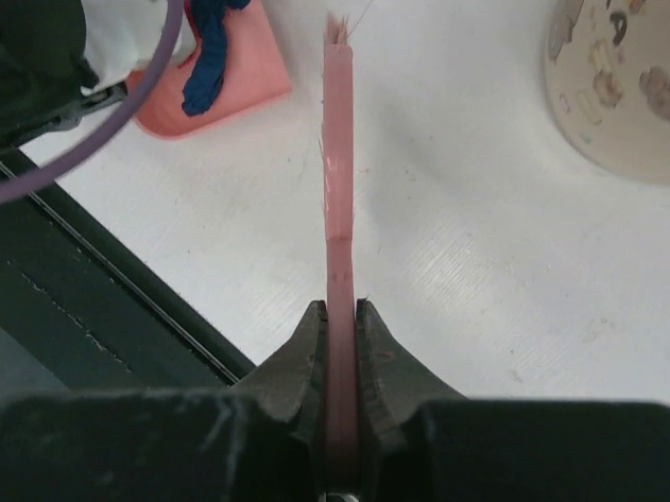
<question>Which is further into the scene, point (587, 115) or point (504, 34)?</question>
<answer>point (504, 34)</answer>
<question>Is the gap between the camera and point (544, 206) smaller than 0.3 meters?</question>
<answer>No.</answer>
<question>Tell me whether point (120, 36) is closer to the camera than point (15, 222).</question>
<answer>Yes.</answer>
